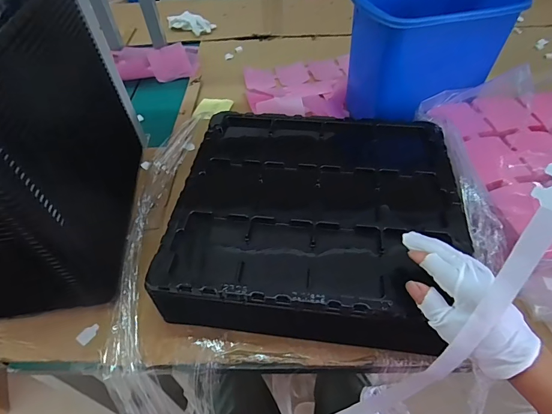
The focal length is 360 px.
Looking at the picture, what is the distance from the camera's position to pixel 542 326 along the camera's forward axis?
46.0cm

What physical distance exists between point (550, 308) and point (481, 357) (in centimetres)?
19.5

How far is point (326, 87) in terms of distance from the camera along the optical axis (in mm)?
819

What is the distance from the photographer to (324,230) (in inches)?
17.94

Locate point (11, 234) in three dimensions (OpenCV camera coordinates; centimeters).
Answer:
(-26.8, 2.8, 36.1)

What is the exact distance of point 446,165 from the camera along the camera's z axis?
1.714 ft

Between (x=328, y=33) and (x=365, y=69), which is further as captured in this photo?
(x=328, y=33)

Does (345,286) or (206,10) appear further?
(206,10)

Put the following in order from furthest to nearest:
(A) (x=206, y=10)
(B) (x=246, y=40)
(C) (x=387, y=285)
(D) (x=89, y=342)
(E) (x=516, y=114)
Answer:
(A) (x=206, y=10)
(B) (x=246, y=40)
(E) (x=516, y=114)
(D) (x=89, y=342)
(C) (x=387, y=285)

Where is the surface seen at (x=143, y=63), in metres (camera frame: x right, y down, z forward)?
(-0.322, -0.346, 0.869)

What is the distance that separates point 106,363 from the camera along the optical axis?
44.3 centimetres

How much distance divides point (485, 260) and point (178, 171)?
0.492 metres

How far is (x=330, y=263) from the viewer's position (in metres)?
0.442

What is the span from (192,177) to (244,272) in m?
0.176

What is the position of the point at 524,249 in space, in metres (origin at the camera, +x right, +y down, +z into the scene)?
(0.202, 0.035, 0.299)

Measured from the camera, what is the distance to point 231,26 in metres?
1.090

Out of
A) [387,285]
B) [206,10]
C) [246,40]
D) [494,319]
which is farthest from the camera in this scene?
[206,10]

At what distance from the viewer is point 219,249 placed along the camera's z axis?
0.443 m

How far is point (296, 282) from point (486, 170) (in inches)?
12.48

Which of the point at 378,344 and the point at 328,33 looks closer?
the point at 378,344

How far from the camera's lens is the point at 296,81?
33.47 inches

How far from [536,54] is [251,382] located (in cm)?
99.0

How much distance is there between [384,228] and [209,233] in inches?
8.55
